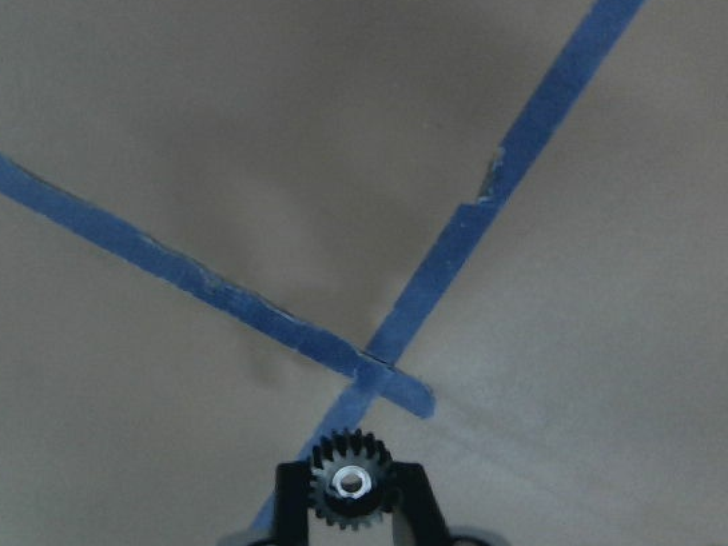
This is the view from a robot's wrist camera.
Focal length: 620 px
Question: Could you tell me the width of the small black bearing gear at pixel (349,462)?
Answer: The small black bearing gear at pixel (349,462) has a width of 0.7 in.

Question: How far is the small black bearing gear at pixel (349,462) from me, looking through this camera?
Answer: The estimated depth of the small black bearing gear at pixel (349,462) from the camera is 5.7 in.

